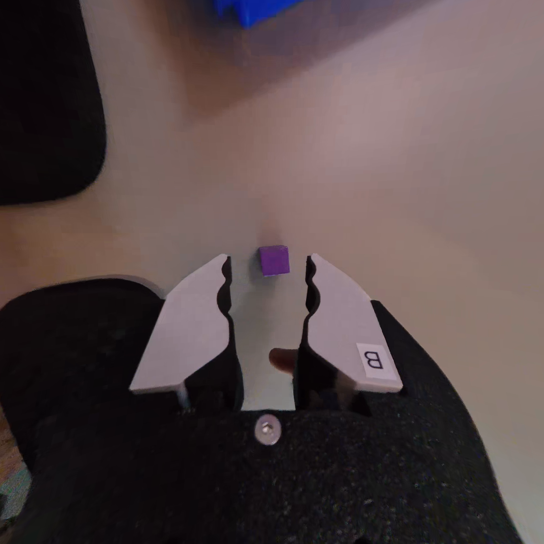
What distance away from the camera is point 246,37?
0.155 metres

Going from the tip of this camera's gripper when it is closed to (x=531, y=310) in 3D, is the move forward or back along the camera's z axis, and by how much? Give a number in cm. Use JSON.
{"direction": "forward", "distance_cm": 8.0}

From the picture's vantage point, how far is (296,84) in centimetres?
16.4

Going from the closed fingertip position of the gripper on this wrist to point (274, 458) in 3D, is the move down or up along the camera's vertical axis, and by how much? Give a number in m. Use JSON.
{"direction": "down", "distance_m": 0.046}

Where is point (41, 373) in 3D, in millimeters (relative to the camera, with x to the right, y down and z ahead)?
(-163, 71, 161)

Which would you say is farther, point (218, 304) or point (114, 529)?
point (218, 304)

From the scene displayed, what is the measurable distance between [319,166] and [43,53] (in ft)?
0.596

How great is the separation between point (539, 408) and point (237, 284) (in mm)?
353

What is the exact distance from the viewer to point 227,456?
4.6 cm

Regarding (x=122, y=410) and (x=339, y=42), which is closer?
(x=122, y=410)

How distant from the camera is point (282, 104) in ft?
0.543

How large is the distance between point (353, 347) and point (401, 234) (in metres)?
0.159

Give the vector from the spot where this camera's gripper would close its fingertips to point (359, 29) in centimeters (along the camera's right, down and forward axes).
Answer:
(6.4, -16.3, 1.7)

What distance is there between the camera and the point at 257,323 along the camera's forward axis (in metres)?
0.195

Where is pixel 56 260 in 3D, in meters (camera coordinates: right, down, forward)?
(-0.158, -0.008, 0.167)

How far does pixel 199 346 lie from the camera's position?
0.239 ft

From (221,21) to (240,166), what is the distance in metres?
0.090

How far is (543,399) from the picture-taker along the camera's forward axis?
0.247 meters

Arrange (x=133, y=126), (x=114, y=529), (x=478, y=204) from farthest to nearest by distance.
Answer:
1. (x=478, y=204)
2. (x=133, y=126)
3. (x=114, y=529)

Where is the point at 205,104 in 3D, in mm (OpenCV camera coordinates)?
(-46, -117, 160)

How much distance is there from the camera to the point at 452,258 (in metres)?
0.205

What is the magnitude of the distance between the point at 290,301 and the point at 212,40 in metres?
0.193

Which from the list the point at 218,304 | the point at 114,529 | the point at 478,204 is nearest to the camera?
the point at 114,529

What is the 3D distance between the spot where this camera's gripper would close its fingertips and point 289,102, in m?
0.117

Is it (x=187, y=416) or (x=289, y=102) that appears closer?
(x=187, y=416)

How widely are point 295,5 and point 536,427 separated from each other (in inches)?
18.12

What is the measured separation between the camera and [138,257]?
17.4cm
